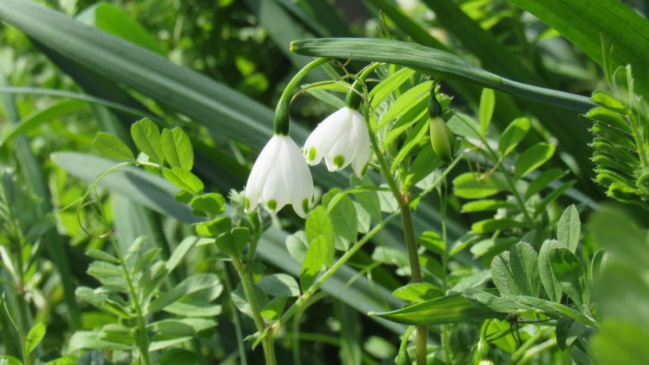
Please estimate how far the white petal at (296, 177) lies from the thick green stem at (408, 240).
approx. 3.5 cm

depth of the thick green stem at (408, 240)
approx. 26.4 cm

Relative to the camera, is the drooping white flower at (279, 178) nearer than point (387, 204)?
yes

Does the white petal at (296, 177) sit beyond the 12 cm mark from the camera?
yes

Between point (271, 175) and point (344, 215), what's closest to the camera?
point (271, 175)

Camera-to-point (616, 129) range?
approx. 25.0 cm

